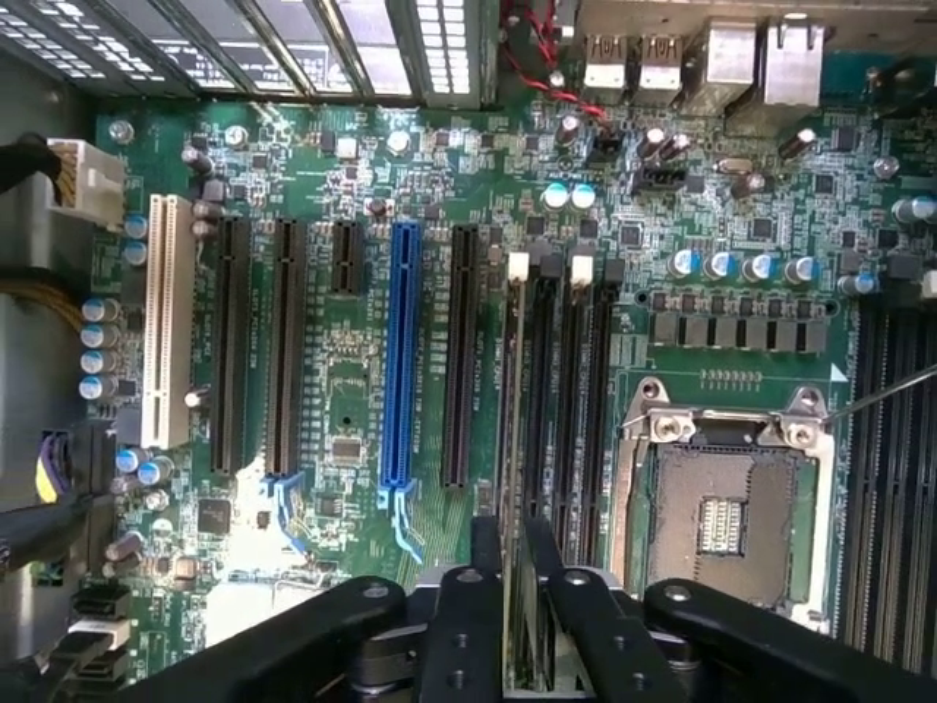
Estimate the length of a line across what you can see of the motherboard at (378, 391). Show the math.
Actual size ≈ 27.0 cm
Opposite edges: (82, 391), (851, 391)
Size in the image = 851 - 82 = 769 px
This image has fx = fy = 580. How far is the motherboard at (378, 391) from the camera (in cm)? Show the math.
Distance = focal length · actual size / size in the image = 580 · 27.0 / 769 = 20.4 cm
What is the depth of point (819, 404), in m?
0.202
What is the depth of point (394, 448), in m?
0.199
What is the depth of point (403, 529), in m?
0.201
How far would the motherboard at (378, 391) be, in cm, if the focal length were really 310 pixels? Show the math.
Distance = focal length · actual size / size in the image = 310 · 27.0 / 769 = 10.9 cm
